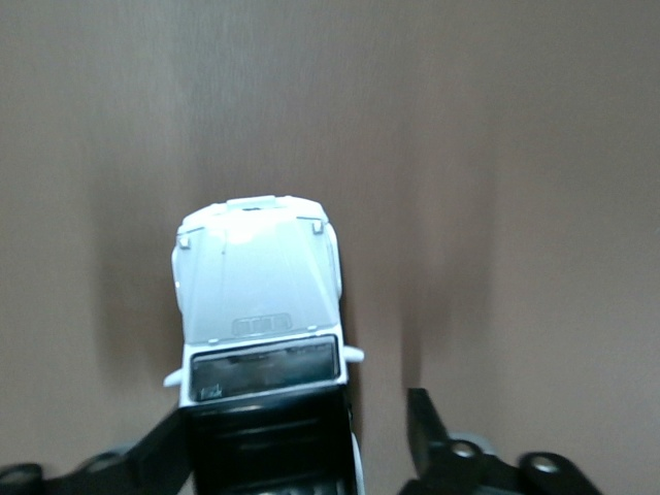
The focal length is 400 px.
### From where this photo was taken, how far away is the white jeep toy located at column 259, row 299? Measure in cm.
12.4cm

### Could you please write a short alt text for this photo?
Toy vehicle near a gripper's fingers, seen from above.

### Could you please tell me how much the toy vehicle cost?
Sorry, the photo can't show that.

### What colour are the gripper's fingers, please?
Black.

